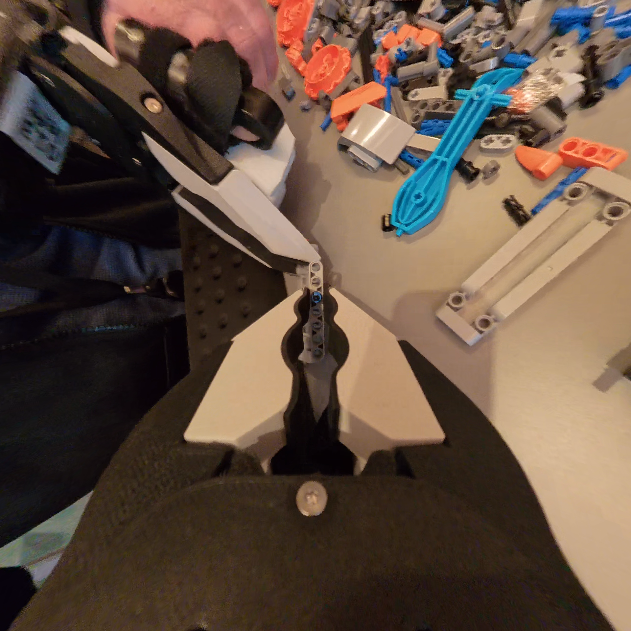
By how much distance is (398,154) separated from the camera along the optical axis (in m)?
0.162

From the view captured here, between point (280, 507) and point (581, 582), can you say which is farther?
point (581, 582)

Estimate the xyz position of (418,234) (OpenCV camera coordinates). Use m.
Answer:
(0.061, -0.048, 0.155)

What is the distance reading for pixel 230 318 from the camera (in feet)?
0.650

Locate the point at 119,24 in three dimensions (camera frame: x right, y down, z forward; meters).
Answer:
(-0.083, -0.124, 0.113)

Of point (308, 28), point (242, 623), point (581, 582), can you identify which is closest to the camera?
point (242, 623)

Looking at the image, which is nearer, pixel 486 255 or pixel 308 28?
pixel 486 255

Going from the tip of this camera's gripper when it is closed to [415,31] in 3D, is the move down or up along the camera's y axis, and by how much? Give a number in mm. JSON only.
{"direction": "up", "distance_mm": 169}

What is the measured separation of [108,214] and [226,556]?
305mm

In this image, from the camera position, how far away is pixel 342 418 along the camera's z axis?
71 millimetres

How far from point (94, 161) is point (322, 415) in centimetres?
31.7

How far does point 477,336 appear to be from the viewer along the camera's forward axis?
12.4cm

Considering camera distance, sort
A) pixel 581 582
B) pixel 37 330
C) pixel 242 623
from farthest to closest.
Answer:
pixel 37 330 → pixel 581 582 → pixel 242 623

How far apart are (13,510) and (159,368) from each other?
0.125 metres

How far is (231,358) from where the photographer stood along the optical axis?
0.282 ft

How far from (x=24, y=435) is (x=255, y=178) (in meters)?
0.222

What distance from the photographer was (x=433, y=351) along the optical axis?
0.458 feet

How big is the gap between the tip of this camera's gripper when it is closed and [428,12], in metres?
0.190

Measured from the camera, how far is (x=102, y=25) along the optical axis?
0.401 feet

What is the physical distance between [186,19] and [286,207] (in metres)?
0.113

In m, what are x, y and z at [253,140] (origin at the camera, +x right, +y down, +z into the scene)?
(-0.031, -0.089, 0.135)

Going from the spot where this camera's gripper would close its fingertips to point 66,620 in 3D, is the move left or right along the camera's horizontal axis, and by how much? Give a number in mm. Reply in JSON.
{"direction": "left", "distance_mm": 35}

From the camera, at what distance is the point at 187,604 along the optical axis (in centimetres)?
3.8

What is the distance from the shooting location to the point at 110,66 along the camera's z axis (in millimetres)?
109

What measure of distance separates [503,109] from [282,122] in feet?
0.378

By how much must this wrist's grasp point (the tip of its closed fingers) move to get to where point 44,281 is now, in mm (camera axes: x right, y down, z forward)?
(-204, -10, 46)

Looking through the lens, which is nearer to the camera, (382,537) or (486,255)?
(382,537)
